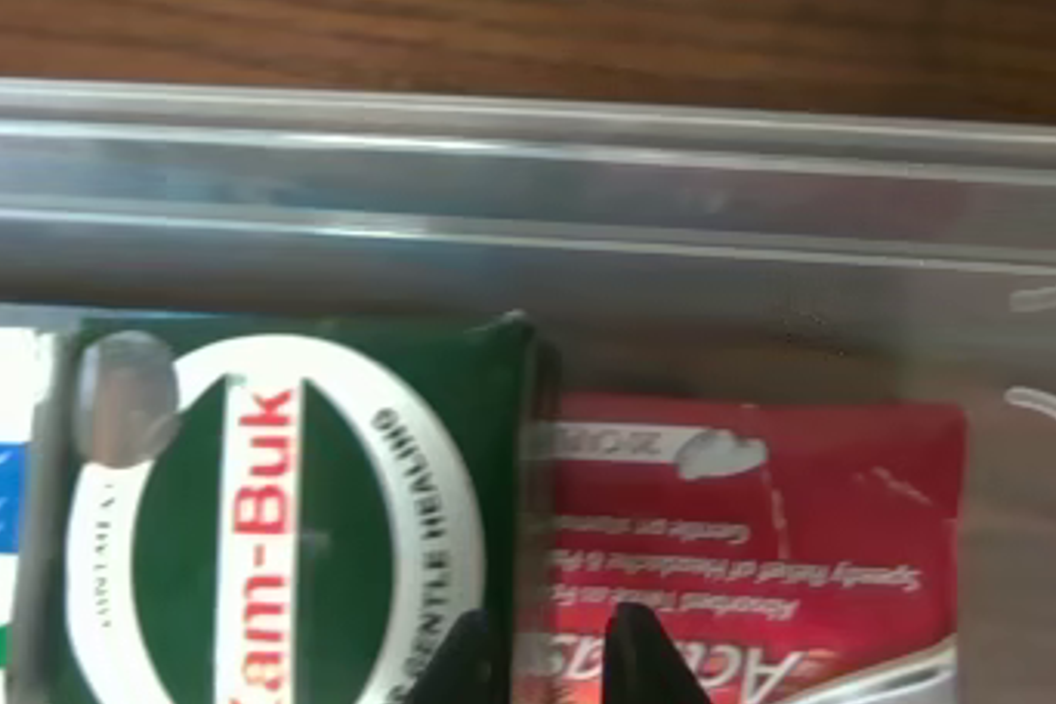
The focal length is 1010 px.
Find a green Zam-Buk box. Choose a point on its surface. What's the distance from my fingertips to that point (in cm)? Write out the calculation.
Where the fingertips would meet: pixel (550, 688), depth ≈ 9.5 cm
Green Zam-Buk box: pixel (304, 489), depth ≈ 11.4 cm
Forward = object depth − fingertip depth = 11.4 − 9.5 = 1.9 cm
Right of the fingertips ≈ -2.8 cm
Down from the fingertips ≈ -1.6 cm
Total distance = √(forward² + right² + down²) = √(1.9² + (-2.8)² + (-1.6)²) = 3.7 cm
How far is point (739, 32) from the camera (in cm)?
19.1
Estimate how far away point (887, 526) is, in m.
0.137
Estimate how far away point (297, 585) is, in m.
0.112
